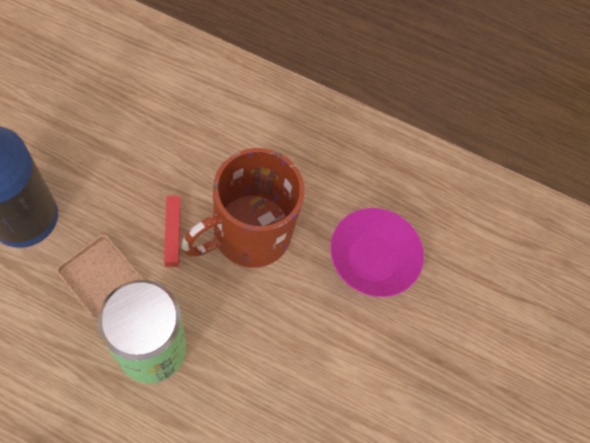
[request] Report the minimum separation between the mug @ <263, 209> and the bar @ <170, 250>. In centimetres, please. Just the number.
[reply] 1.8
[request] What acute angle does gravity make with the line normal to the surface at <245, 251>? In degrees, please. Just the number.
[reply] 90
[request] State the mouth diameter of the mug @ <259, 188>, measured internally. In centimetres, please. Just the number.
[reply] 7.5
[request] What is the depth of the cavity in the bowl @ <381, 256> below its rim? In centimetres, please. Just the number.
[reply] 2.1
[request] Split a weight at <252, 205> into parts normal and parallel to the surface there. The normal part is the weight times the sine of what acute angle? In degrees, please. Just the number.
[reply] 90
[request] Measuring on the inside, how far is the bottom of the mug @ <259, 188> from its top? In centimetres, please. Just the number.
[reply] 9.6
